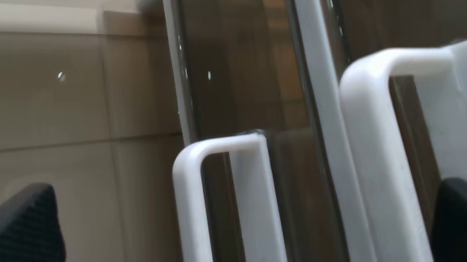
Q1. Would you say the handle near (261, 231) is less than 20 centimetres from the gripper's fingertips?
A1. Yes

